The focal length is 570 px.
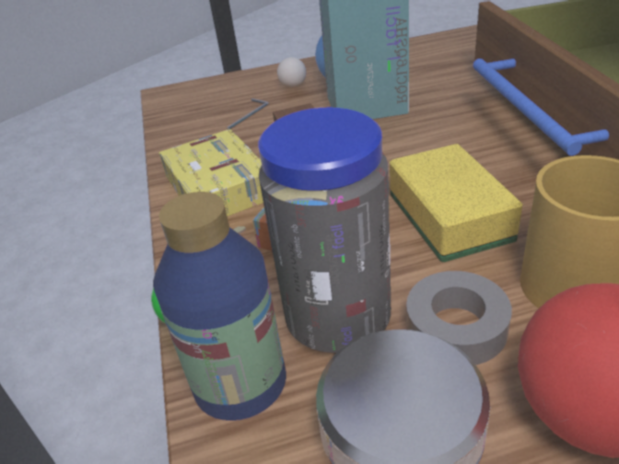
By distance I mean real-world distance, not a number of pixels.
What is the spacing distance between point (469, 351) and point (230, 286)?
0.144m

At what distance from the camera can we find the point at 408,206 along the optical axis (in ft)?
1.427

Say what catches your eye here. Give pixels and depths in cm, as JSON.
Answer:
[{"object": "bottle", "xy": [218, 309], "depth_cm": 26.6}, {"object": "jar", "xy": [328, 224], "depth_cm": 28.2}, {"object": "mug", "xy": [594, 239], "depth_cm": 30.7}]

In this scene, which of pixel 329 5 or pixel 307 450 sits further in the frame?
pixel 329 5

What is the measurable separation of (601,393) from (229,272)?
0.170 metres

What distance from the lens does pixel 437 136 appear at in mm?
540

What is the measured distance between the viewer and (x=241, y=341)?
0.929ft

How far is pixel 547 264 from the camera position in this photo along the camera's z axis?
1.101 feet

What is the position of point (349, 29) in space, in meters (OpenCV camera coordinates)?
(0.036, -0.185, 0.522)

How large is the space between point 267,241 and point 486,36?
1.074 ft

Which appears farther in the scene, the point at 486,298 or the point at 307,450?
the point at 486,298

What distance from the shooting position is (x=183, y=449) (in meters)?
0.307

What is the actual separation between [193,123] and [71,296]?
1.213 meters

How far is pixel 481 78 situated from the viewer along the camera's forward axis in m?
0.631

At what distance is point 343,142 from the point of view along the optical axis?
0.280 m

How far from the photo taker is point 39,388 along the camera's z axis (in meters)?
1.397

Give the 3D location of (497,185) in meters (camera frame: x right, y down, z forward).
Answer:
(0.135, -0.033, 0.409)
